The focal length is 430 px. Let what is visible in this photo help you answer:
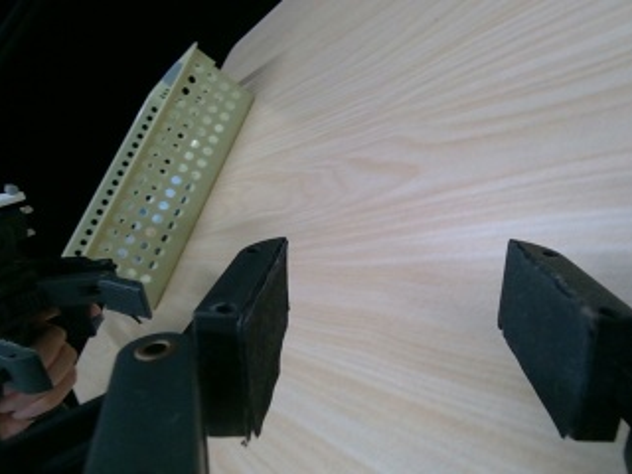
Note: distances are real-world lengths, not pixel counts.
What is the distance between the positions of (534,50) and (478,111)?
0.034 meters

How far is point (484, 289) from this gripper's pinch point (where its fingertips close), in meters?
0.060

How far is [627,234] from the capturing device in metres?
0.119

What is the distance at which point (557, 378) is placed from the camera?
72mm

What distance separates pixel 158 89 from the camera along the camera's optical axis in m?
0.612

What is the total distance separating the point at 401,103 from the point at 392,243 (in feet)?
0.307

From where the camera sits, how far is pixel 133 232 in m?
0.438

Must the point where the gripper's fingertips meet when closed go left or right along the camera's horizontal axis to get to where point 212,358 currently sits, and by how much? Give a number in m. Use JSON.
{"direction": "left", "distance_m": 0.035}

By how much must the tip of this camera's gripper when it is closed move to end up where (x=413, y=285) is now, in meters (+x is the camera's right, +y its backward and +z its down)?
(0.023, -0.069, 0.012)

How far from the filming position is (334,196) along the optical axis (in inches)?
10.45

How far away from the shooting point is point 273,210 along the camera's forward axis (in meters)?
0.329

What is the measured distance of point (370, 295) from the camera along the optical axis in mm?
201

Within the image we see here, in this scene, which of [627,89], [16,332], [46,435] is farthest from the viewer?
[16,332]

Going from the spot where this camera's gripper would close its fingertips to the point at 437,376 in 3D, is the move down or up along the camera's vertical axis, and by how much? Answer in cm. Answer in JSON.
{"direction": "down", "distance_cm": 4.2}

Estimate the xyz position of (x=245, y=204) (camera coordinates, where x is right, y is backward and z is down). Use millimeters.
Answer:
(-60, -382, -29)

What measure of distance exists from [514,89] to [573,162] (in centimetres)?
5.4

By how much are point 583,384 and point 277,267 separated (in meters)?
0.060

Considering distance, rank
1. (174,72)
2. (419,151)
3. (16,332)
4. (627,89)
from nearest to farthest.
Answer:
(627,89)
(419,151)
(16,332)
(174,72)

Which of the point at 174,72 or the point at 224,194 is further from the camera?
the point at 174,72

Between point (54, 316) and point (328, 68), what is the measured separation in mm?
288

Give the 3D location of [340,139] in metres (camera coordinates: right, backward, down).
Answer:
(0.017, -0.291, -0.066)

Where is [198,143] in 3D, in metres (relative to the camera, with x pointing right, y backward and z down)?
(-0.126, -0.474, -0.101)

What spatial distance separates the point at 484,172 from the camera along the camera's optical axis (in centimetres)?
17.4

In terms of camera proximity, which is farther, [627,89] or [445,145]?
[445,145]

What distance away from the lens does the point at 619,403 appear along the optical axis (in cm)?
6.3

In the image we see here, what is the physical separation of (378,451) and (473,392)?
1.82 inches

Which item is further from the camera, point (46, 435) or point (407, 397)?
point (407, 397)
